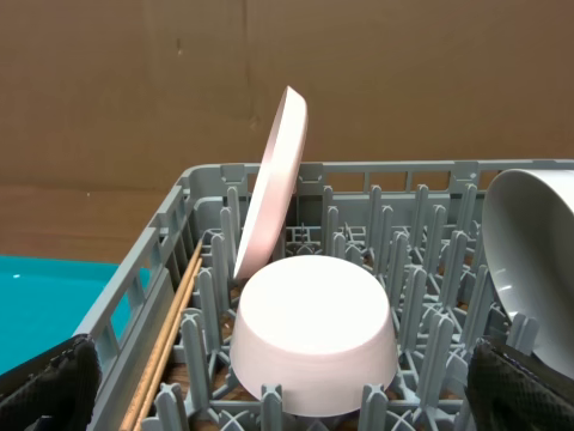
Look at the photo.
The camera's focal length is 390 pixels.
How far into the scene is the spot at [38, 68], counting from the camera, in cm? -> roughly 60.6 centimetres
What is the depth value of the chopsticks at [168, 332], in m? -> roughly 0.325 metres
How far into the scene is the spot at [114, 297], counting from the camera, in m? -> roughly 0.250 metres
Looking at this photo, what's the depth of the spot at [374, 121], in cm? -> roughly 56.3 centimetres
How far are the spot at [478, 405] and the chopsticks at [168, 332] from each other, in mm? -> roughly 280 millimetres
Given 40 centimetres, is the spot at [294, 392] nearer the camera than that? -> yes
